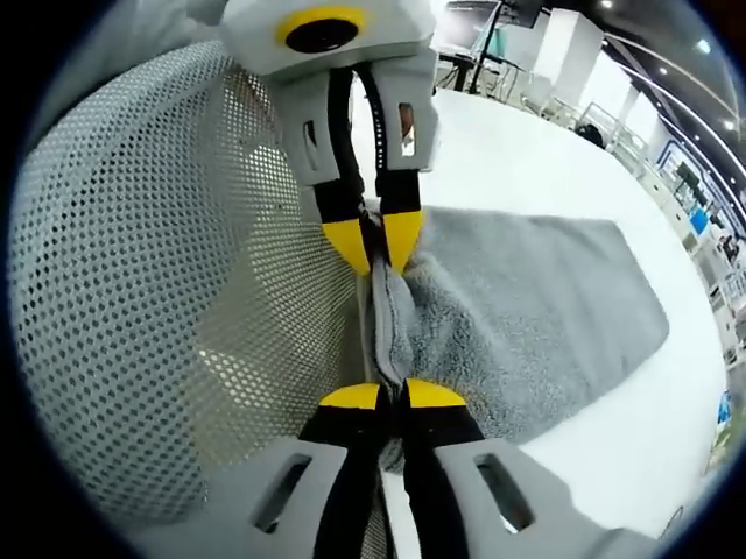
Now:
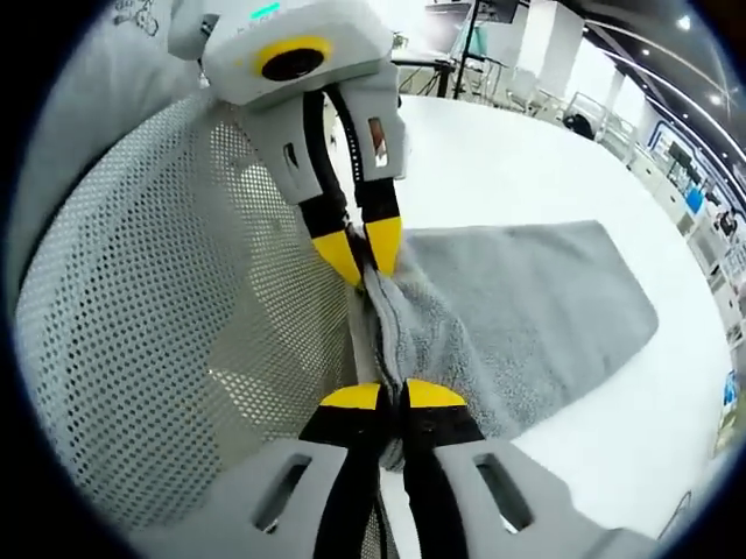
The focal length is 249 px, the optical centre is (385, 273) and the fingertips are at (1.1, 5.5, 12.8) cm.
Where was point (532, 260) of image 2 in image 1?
[554, 251]
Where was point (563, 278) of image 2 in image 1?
[585, 272]
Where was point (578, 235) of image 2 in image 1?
[597, 232]
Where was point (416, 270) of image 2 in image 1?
[430, 260]
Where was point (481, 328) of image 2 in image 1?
[507, 316]
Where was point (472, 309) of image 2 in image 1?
[496, 294]
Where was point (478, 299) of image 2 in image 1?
[502, 284]
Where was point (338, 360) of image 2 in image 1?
[337, 348]
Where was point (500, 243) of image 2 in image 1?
[523, 230]
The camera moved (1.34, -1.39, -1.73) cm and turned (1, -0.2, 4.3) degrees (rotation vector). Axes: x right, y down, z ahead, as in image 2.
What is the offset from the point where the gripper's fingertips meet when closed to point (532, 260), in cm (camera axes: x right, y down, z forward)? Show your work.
Same point in image 1: (554, 251)
Lens distortion: too large to triangulate
Depth ≈ 20.2 cm
Right of the camera ≈ 13.6 cm
Down from the camera ≈ -1.2 cm
Offset = (right, down, depth) − fingertips = (13.6, -1.2, 20.2) − (1.1, 5.5, 12.8) = (12.5, -6.7, 7.4) cm
Would closing now pinch that exact spot? no
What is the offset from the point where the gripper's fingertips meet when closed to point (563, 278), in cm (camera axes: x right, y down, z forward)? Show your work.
Same point in image 1: (585, 272)
Lens distortion: too large to triangulate
Depth ≈ 19.6 cm
Right of the camera ≈ 17.2 cm
Down from the camera ≈ 0.6 cm
Offset = (right, down, depth) − fingertips = (17.2, 0.6, 19.6) − (1.1, 5.5, 12.8) = (16.1, -4.9, 6.8) cm
Would closing now pinch that exact spot? no
